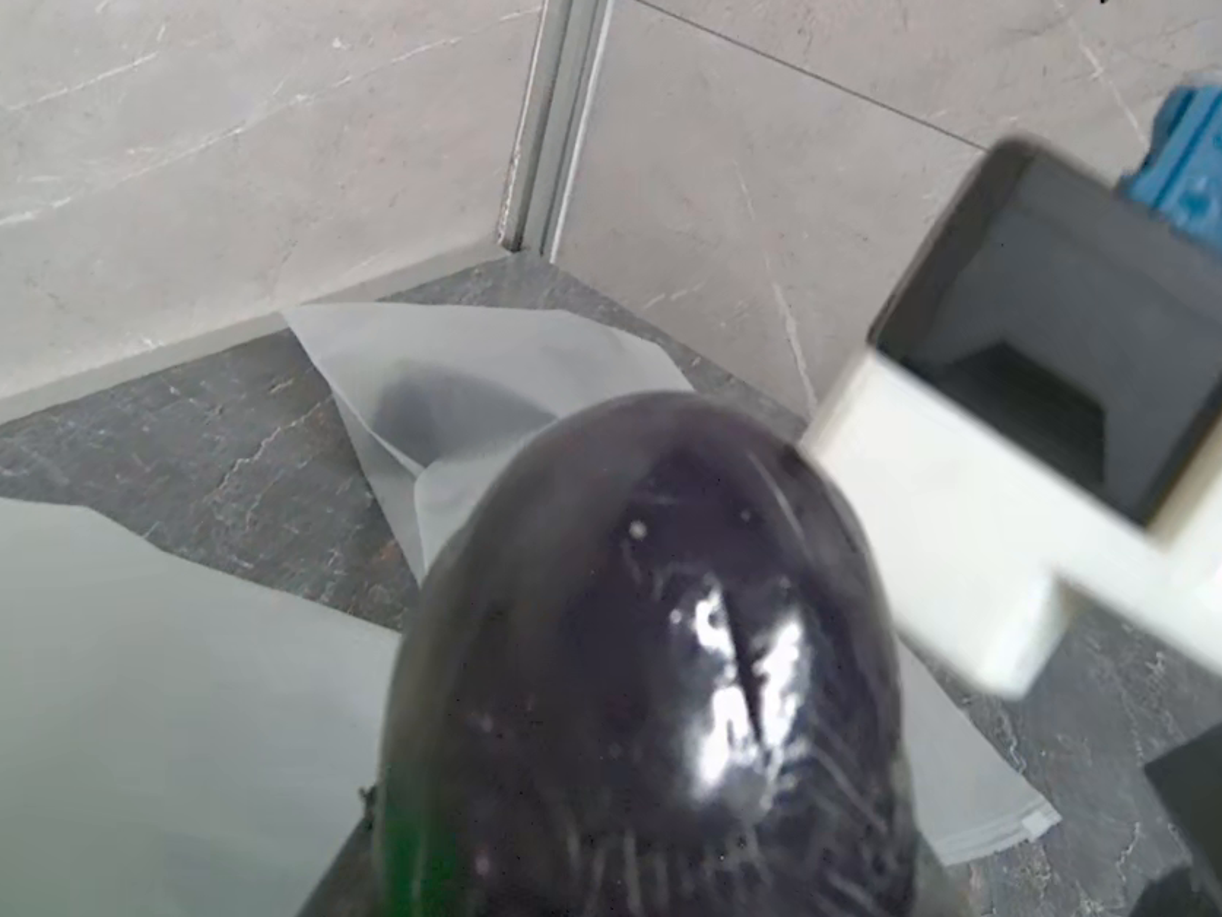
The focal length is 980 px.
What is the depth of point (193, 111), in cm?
50.1
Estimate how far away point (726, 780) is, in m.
0.06
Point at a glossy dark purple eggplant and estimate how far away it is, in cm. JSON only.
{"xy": [646, 795], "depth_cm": 6.2}
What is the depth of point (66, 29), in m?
0.43
